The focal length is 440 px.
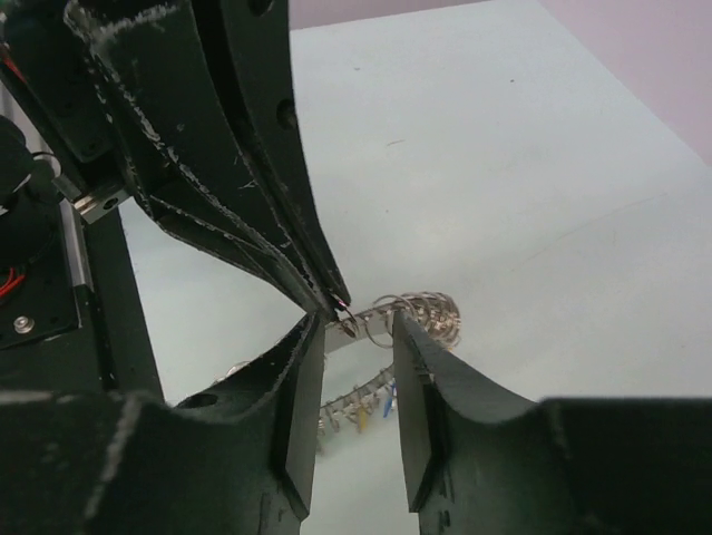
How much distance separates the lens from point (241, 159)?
13.1cm

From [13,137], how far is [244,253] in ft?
0.89

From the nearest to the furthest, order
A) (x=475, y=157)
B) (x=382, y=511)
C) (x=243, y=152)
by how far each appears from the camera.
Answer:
1. (x=243, y=152)
2. (x=382, y=511)
3. (x=475, y=157)

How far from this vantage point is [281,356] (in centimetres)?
10.1

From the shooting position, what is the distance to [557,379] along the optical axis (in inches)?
15.70

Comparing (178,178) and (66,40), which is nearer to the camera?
(66,40)

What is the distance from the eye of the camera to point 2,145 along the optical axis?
317 millimetres

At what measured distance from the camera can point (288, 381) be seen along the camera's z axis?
86 millimetres

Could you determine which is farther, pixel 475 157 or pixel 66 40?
pixel 475 157

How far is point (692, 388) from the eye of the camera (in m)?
0.41

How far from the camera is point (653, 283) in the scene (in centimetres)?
46.4

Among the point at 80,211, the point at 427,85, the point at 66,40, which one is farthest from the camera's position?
the point at 427,85

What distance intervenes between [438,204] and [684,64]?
394 millimetres

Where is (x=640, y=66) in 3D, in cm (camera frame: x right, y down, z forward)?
(40.5, -28.7, 61.1)

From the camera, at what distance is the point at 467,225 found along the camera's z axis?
478mm

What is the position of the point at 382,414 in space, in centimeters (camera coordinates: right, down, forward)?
(2.3, 12.4, 36.6)

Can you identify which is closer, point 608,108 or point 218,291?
point 218,291

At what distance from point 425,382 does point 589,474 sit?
0.183 feet

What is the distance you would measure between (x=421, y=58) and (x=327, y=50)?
134 mm

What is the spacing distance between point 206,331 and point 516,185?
1.251 ft

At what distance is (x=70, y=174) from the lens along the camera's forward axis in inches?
5.87

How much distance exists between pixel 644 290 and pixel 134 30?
0.52 meters

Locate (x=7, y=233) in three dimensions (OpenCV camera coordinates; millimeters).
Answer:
(-286, -28, 357)
